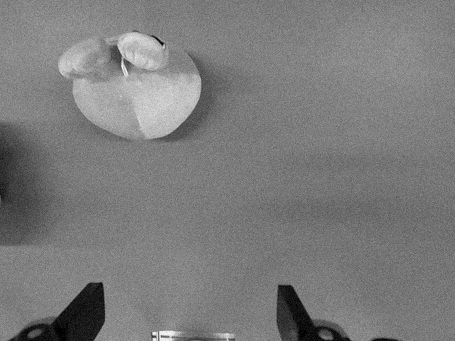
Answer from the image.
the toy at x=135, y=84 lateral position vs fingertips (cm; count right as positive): -8.4
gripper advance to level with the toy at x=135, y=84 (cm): 22.5
